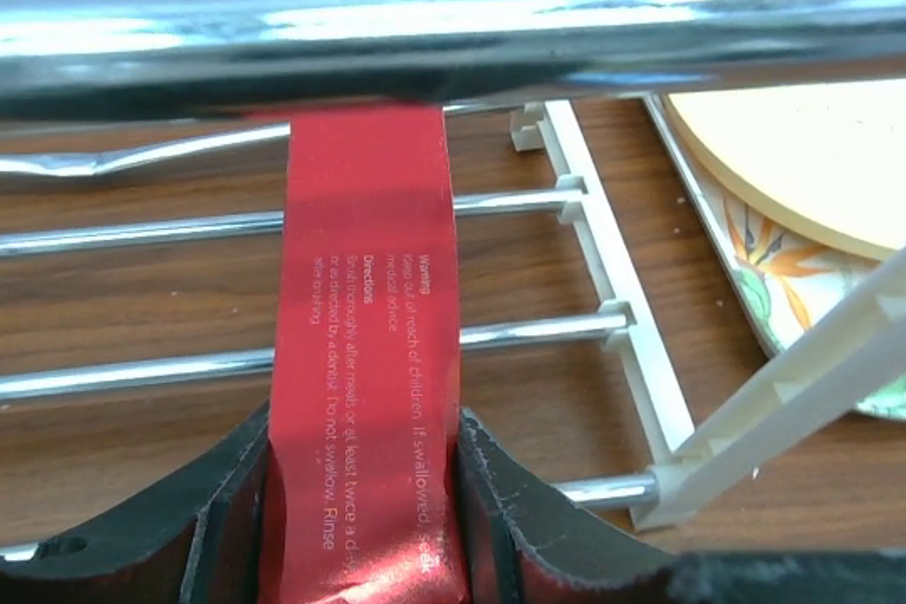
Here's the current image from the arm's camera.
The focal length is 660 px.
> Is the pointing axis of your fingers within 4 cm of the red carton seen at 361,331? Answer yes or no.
Yes
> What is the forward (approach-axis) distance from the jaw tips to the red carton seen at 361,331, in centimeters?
0.9 cm
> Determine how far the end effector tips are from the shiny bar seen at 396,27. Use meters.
0.092 m
